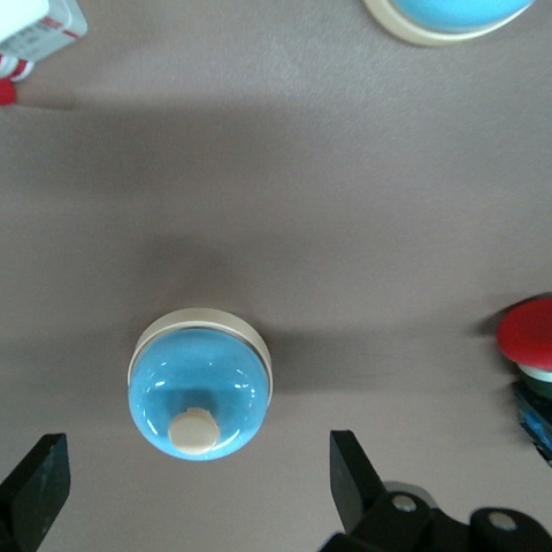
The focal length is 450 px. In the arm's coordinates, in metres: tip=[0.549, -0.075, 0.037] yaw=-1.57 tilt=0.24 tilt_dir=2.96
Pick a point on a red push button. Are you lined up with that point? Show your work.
Red push button: pixel (551, 368)
Where the gripper would land: (199, 436)
Offset right in the picture ≈ 0.131 m
Offset up in the picture ≈ 0.023 m
Picture right, in the arm's axes = (cos(yaw), sin(yaw)) = (cos(-1.57), sin(-1.57)) = (0.001, -1.000)
Picture up, in the arm's axes = (-sin(yaw), cos(yaw)) = (1.000, 0.001)
Move = offset right * picture right + offset up * picture up = 0.131 * (0.001, -1.000) + 0.023 * (1.000, 0.001) = (0.023, -0.131) m
New position = tip + move = (0.549, -0.075) + (0.023, -0.131) = (0.572, -0.206) m
Length of the move = sqrt(0.023^2 + (-0.131)^2) = 0.133 m
Lined up (within 0.02 m)? 0.133 >= 0.02, so no
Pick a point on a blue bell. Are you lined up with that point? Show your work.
Blue bell: pixel (200, 398)
Where the gripper would land: (199, 436)
Offset right in the picture ≈ 0.000 m
Offset up in the picture ≈ 0.011 m
Picture right, in the arm's axes = (cos(yaw), sin(yaw)) = (cos(-1.57), sin(-1.57)) = (0.001, -1.000)
Picture up, in the arm's axes = (-sin(yaw), cos(yaw)) = (1.000, 0.001)
Move = offset right * picture right + offset up * picture up = 0.000 * (0.001, -1.000) + 0.011 * (1.000, 0.001) = (0.011, 0.000) m
New position = tip + move = (0.549, -0.075) + (0.011, 0.000) = (0.560, -0.075) m
Length of the move = sqrt(0.011^2 + 0.000^2) = 0.011 m
Lined up (within 0.02 m)? 0.011 < 0.02, so yes
